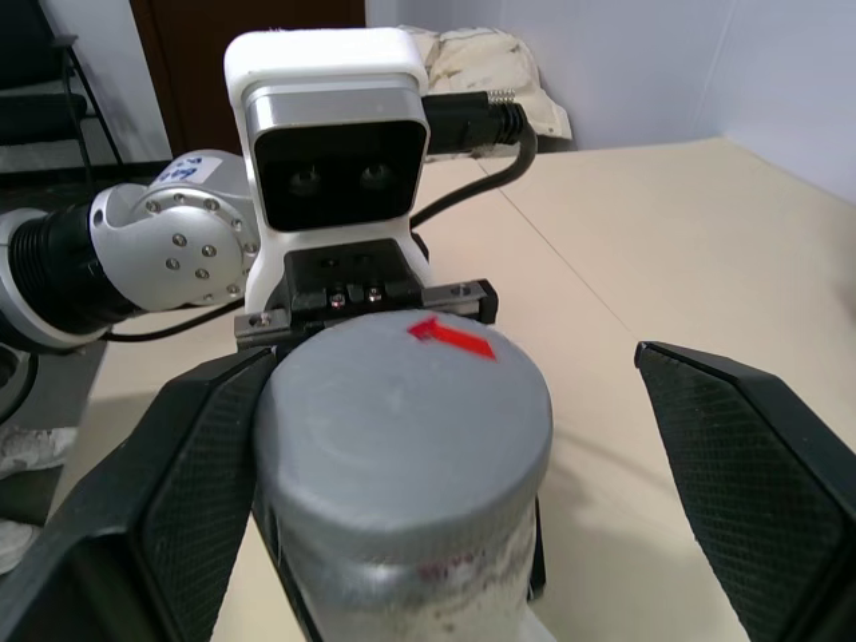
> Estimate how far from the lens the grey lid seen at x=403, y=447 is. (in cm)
7.8 centimetres
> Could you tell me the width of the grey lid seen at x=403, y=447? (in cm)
4.6 centimetres
